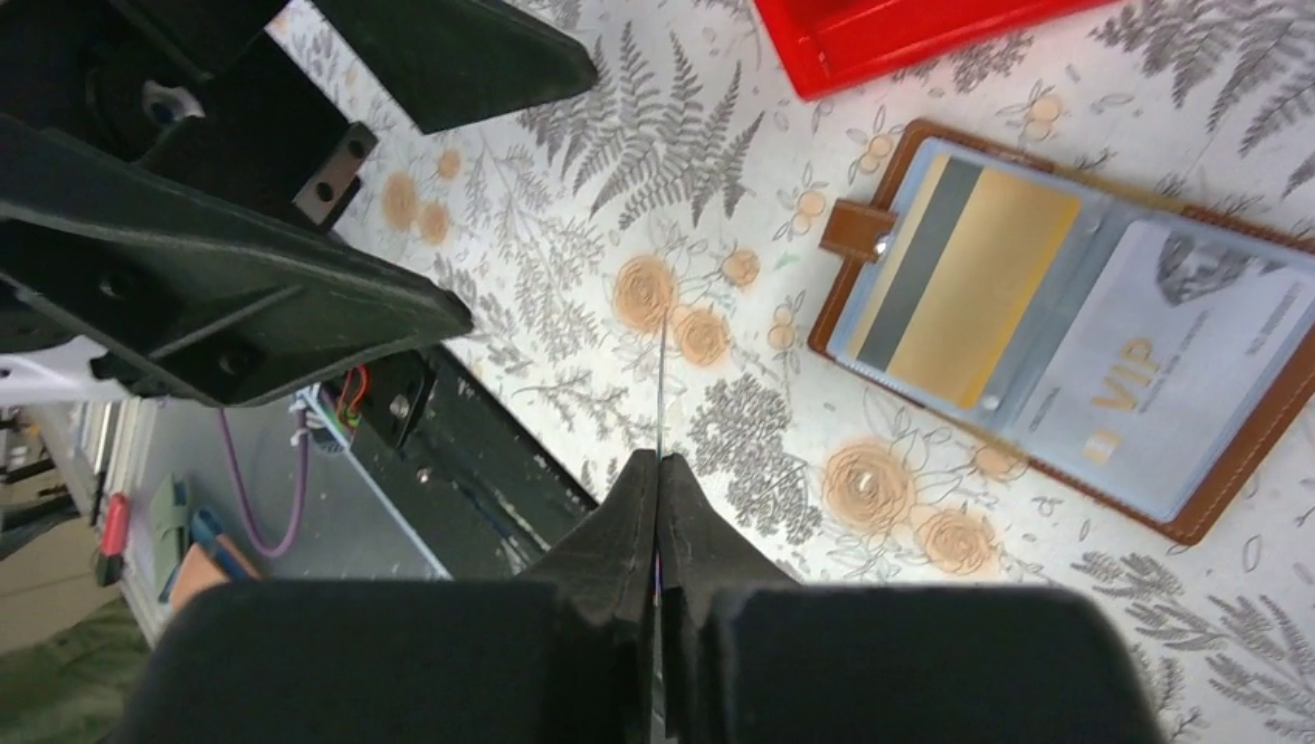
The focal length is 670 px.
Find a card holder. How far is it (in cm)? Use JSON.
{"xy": [1056, 303], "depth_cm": 24.0}
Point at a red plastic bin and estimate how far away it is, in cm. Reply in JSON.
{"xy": [847, 39], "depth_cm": 24.3}
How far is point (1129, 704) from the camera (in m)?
0.029
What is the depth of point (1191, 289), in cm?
21.8
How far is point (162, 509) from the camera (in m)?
0.667
